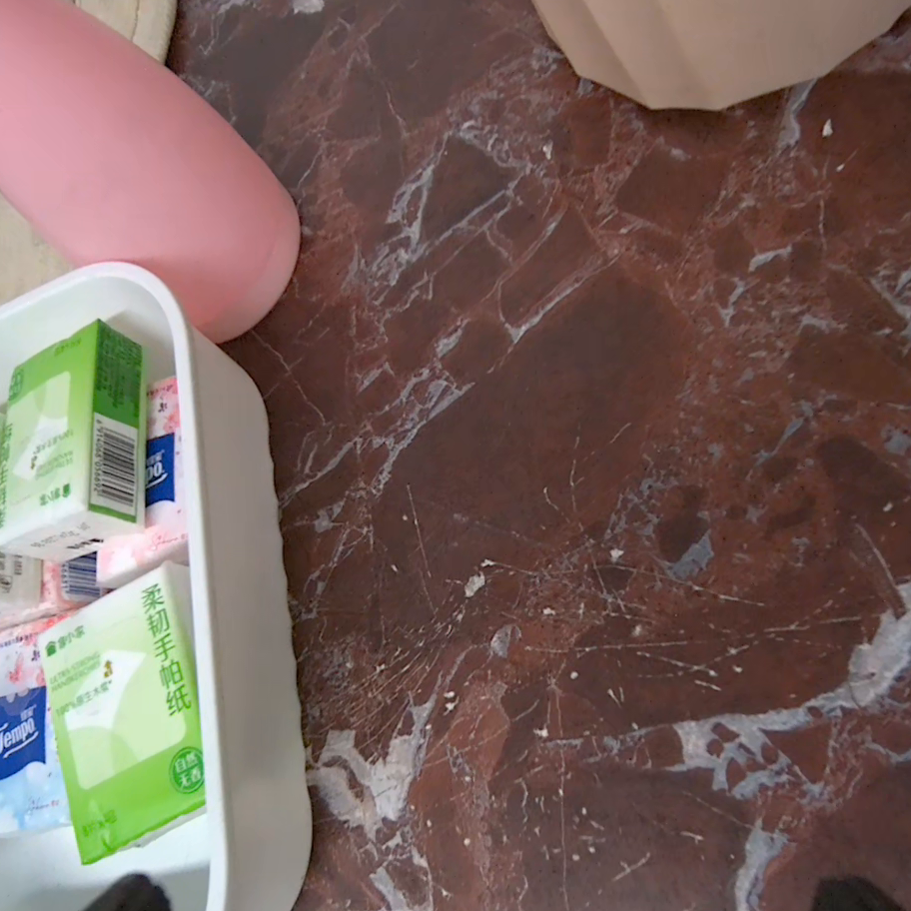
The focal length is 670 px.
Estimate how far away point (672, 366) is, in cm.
24.0
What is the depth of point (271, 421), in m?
0.292
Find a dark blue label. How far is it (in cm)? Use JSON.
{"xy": [14, 716], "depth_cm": 26.3}
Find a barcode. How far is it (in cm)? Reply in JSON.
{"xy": [114, 442], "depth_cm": 24.9}
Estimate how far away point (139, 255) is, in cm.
25.7
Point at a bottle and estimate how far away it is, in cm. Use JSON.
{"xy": [127, 171], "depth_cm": 23.6}
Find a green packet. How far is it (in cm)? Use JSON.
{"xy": [121, 666], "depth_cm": 21.5}
